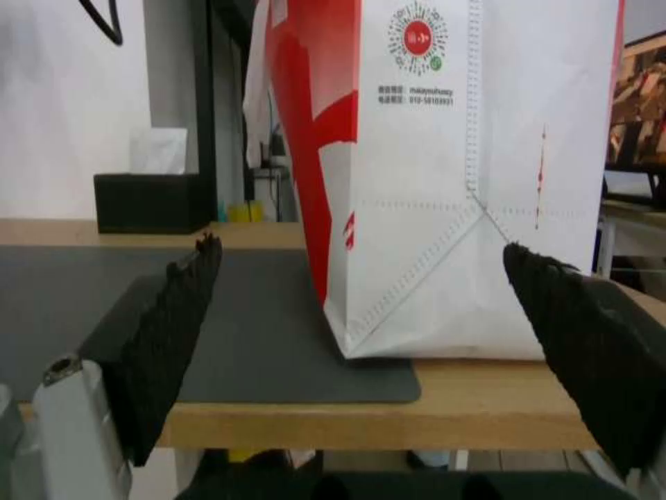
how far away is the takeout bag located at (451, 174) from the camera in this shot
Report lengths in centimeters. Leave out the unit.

25.8

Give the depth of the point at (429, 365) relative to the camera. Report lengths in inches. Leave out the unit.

11.3

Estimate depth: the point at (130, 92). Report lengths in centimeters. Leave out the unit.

81.6

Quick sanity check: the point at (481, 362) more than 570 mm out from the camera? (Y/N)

N.

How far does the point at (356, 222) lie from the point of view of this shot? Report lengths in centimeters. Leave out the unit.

26.4

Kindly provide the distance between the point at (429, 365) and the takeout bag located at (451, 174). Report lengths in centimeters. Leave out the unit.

12.2

